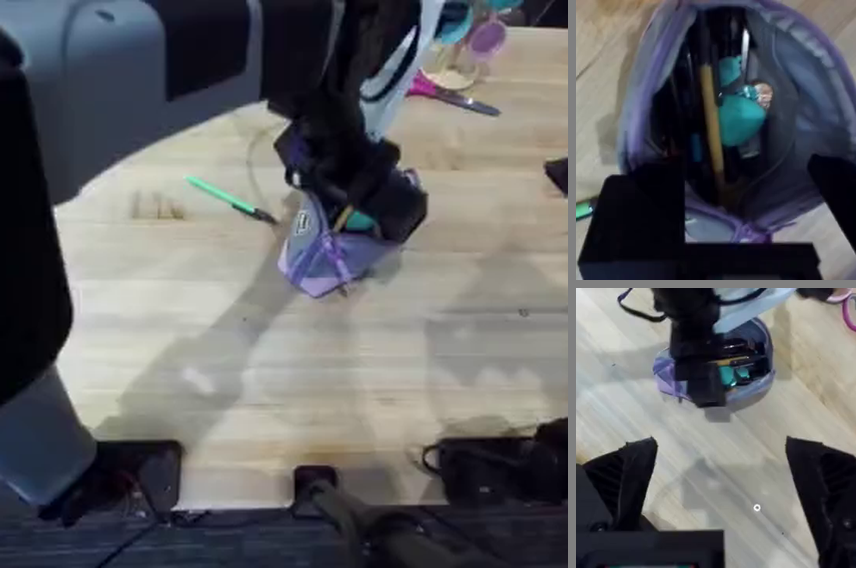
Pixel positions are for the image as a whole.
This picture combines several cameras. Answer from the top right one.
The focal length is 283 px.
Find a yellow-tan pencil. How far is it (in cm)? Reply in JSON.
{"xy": [710, 123], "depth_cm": 21.6}
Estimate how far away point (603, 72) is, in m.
0.22
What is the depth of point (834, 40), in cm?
25.9
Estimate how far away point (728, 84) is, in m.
0.22
